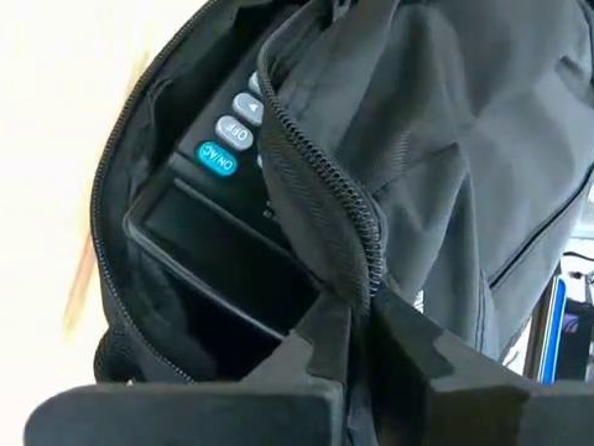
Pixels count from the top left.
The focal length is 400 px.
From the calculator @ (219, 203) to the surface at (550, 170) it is 0.20 m.
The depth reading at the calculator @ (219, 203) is 0.15 m.
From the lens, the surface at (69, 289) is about 0.19 m away.
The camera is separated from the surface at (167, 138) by 0.18 m.
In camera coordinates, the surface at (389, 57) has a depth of 0.19 m.
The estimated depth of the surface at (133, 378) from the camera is 0.16 m.
